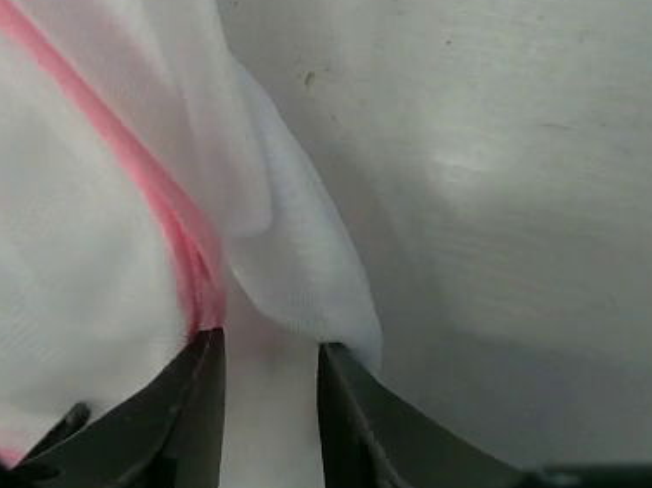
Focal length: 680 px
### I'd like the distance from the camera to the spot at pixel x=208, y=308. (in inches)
6.6 inches

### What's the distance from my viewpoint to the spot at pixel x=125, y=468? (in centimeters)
7.5 centimeters

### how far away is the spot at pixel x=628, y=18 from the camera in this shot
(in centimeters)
11.3 centimeters

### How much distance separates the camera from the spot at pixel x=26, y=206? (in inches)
7.3 inches

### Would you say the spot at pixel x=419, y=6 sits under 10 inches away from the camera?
yes

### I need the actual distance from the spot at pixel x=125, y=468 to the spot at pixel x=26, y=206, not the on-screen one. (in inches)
5.2 inches

